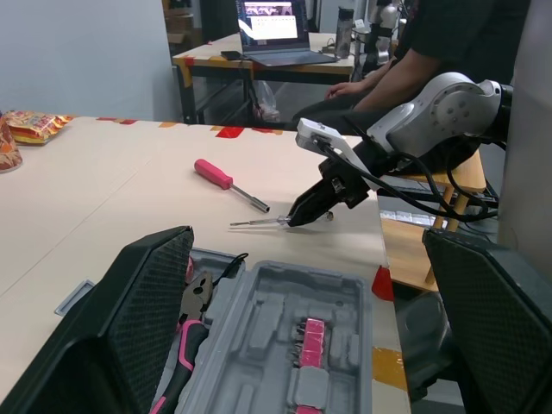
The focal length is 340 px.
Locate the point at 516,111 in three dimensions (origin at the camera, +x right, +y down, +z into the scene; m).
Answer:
(0.215, -0.088, 0.309)

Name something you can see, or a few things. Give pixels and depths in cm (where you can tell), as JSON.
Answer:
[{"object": "laptop", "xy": [272, 29]}, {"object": "seated person", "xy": [414, 52], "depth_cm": 87.0}]

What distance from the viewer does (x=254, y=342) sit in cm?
28.5

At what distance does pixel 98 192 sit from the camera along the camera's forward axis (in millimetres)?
499

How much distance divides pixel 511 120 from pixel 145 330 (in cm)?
37.1

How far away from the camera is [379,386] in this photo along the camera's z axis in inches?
10.74

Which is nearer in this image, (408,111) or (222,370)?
(222,370)

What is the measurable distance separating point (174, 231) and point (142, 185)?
18.41 inches

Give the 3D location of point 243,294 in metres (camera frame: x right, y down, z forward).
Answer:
(-0.037, 0.084, 0.327)

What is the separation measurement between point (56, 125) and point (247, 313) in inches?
23.66

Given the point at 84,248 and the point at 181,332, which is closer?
the point at 181,332

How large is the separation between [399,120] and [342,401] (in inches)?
10.96

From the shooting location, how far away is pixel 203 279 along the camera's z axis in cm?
33.7

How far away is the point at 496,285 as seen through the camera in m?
0.069

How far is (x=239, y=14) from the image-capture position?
120.6 cm

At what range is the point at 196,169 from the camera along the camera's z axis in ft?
1.805

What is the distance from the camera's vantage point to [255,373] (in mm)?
267

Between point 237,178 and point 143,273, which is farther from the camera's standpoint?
point 237,178
